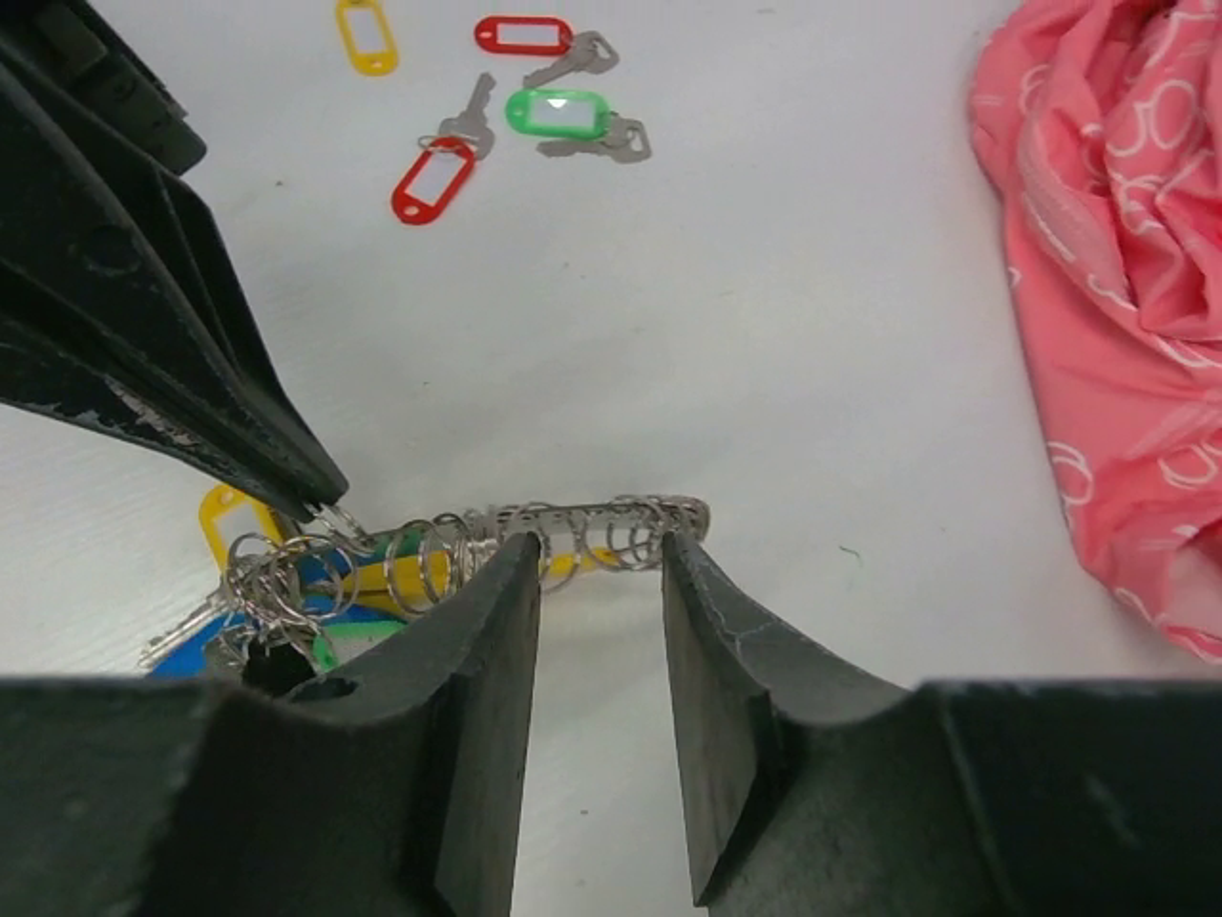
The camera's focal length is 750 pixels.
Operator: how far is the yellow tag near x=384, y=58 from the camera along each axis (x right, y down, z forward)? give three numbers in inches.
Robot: -4.2, -7.5, 13.7
